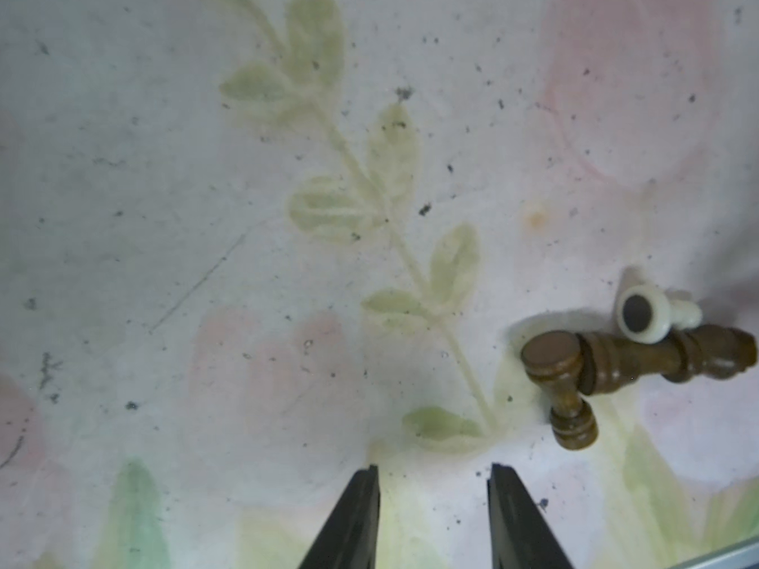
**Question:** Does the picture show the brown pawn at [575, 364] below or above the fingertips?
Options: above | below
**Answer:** above

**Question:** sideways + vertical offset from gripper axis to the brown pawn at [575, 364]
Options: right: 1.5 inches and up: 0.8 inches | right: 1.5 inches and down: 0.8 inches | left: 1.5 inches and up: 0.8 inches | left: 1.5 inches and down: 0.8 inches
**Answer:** right: 1.5 inches and up: 0.8 inches

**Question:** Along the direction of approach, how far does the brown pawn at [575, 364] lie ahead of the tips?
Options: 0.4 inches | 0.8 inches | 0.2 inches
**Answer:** 0.8 inches

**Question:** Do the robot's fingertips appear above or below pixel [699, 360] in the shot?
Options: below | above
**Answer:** below

